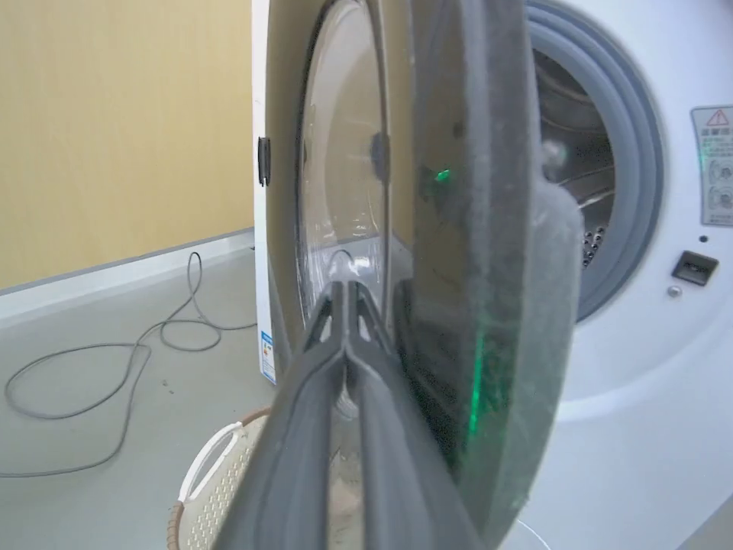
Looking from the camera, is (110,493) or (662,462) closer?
(662,462)

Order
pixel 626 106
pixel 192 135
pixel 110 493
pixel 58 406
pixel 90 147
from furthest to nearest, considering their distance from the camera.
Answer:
pixel 192 135 > pixel 90 147 > pixel 58 406 > pixel 110 493 > pixel 626 106

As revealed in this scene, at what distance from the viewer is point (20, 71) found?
0.649 metres

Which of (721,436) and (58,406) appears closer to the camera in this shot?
(721,436)

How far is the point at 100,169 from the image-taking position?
0.840 m

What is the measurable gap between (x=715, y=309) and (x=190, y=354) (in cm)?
85.2

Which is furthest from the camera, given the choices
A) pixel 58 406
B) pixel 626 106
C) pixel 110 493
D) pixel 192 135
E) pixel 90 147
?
pixel 192 135

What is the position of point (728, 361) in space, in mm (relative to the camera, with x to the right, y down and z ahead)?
(262, 63, 277)

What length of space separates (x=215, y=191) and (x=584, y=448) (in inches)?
42.55

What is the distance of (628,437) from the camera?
1.119 feet

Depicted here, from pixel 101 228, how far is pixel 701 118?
1109 mm

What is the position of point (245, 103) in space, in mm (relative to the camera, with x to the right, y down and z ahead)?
(-353, -500, 1057)

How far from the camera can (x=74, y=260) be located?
0.882 metres

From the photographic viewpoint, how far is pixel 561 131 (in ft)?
1.039

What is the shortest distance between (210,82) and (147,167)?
27.8 cm

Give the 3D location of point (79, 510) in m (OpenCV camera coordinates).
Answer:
(-0.418, 0.345, 0.499)

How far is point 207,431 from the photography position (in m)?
0.650

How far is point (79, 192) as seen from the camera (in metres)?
0.825

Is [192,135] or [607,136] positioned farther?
[192,135]

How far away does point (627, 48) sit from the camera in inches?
10.52

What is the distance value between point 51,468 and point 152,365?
0.256 meters

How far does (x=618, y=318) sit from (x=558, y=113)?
0.179 m

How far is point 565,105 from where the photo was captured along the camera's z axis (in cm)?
30.5
